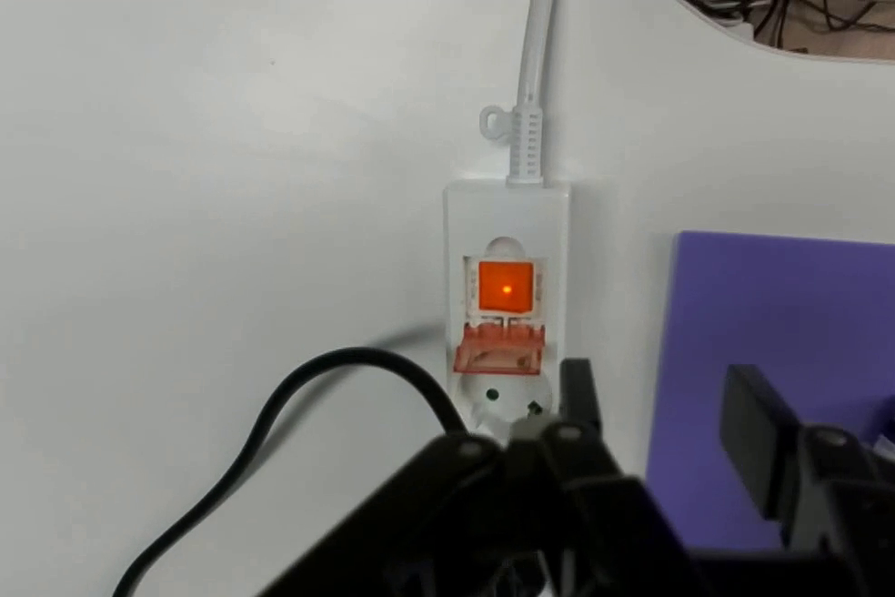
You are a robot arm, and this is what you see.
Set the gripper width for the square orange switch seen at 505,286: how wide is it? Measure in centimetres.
2.2 centimetres
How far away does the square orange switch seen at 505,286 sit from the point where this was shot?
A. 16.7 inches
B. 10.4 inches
B
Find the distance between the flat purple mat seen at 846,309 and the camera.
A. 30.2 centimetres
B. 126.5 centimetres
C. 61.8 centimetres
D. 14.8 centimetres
A
